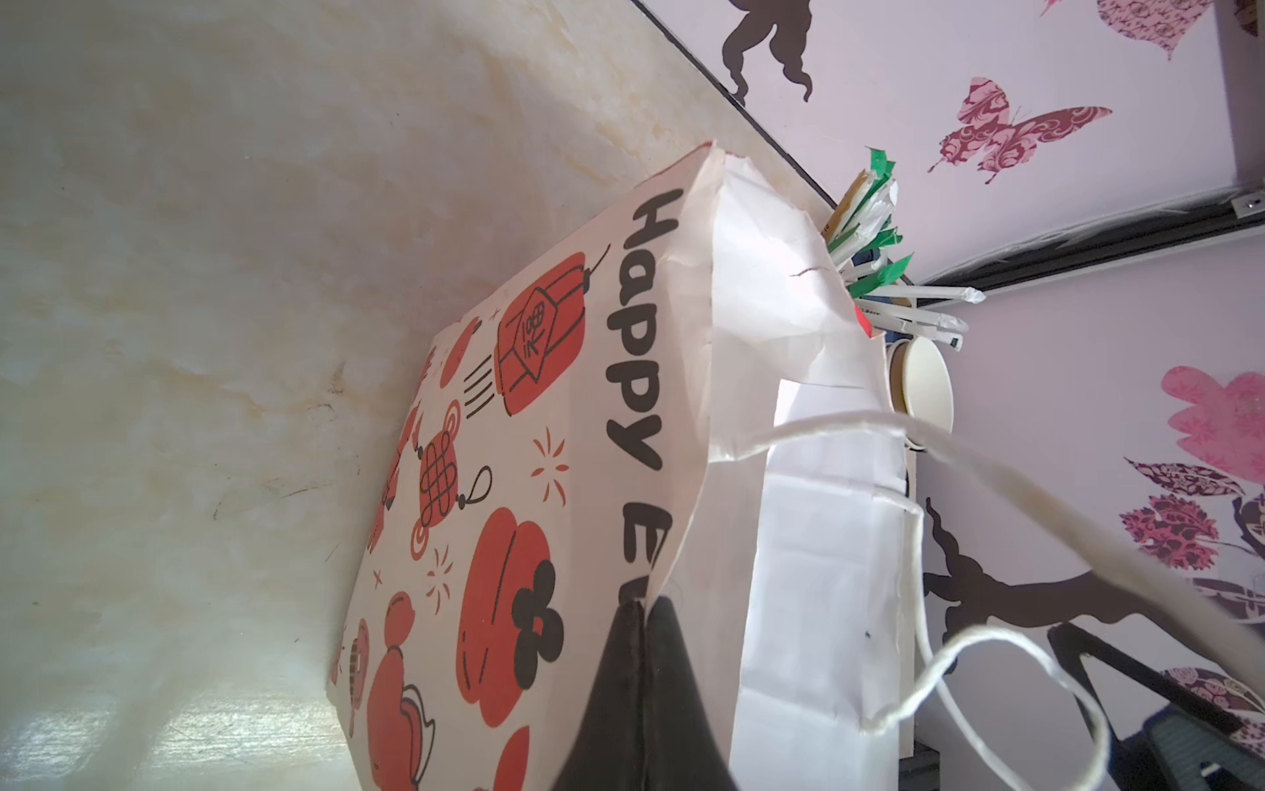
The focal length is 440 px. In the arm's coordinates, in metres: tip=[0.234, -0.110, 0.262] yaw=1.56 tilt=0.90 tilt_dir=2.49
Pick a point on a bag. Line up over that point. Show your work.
Bag: pixel (626, 358)
Going straight down, the gripper lands at: (610, 617)
Error right in the picture ≈ 0.004 m
Error up in the picture ≈ 0.060 m
Picture right, in the arm's axes = (cos(yaw), sin(yaw)) = (cos(1.56), sin(1.56)) = (0.011, 1.000)
Picture up, in the arm's axes = (-sin(yaw), cos(yaw)) = (-1.000, 0.011)
Move = error right · picture right + error up · picture up = 0.004 · (0.011, 1.000) + 0.060 · (-1.000, 0.011) = (-0.060, 0.005) m
Goal = tip + move = (0.234, -0.110) + (-0.060, 0.005) = (0.174, -0.105) m
Distance to move = √((-0.060)² + 0.005²) = 0.060 m
Already lined up (within 0.02 m)? 0.060 ≥ 0.02, so no
